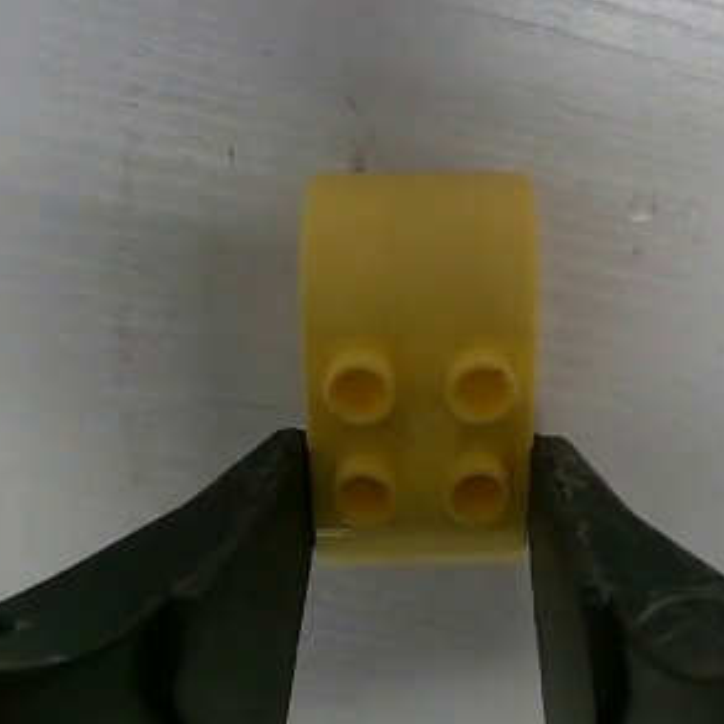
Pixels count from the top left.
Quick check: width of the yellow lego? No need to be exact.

31 millimeters

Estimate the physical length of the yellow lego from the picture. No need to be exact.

55 millimeters

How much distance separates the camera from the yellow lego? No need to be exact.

127 millimeters

